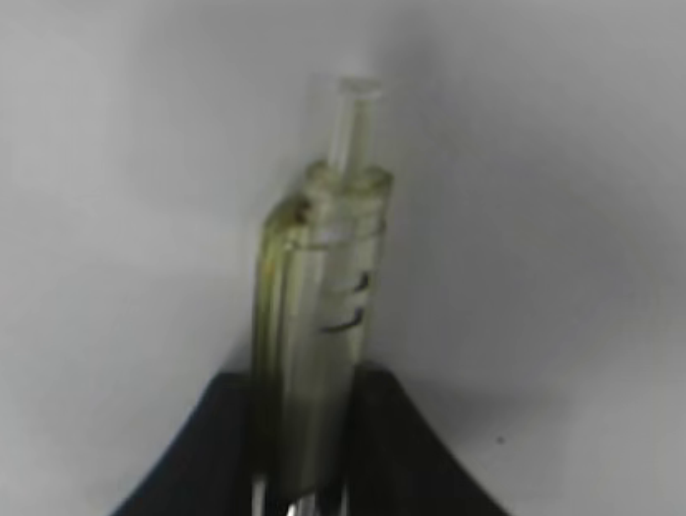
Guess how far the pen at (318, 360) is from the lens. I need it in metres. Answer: 0.103 m
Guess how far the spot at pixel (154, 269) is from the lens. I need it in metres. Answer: 0.110 m
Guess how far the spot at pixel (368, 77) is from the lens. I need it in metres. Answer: 0.099 m
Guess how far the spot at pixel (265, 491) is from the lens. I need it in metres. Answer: 0.113 m
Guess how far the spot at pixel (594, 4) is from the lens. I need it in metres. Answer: 0.096 m
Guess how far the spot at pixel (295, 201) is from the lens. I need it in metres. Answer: 0.099 m
